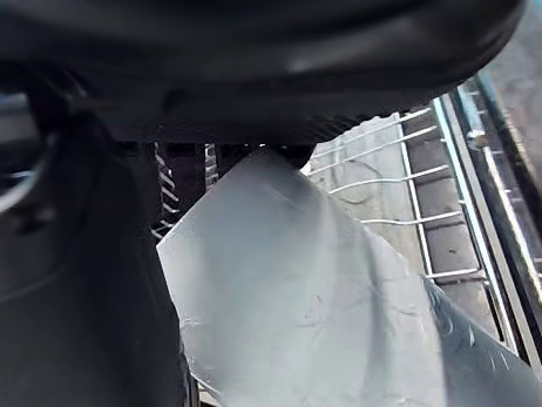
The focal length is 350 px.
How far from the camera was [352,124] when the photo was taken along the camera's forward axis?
81 mm

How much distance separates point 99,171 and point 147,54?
0.064 ft

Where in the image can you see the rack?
(408,192)

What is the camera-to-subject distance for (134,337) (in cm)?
6.2

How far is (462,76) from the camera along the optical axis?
70 mm

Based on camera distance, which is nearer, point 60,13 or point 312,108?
point 60,13

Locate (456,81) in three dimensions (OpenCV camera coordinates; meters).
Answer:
(0.035, -0.023, 0.071)

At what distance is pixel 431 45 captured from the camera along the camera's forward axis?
0.060m

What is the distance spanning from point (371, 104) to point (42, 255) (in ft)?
0.204

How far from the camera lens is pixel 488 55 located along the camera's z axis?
0.222ft

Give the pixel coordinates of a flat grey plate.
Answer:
(327,298)

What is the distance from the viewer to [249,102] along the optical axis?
0.063 meters

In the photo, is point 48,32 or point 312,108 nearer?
point 48,32

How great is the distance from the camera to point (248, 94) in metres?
0.061

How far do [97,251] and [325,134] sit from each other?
0.056m

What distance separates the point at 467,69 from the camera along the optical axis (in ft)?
0.224

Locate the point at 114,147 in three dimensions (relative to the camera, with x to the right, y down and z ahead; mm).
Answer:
(-27, -10, 58)

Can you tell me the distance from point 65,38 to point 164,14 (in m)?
0.015
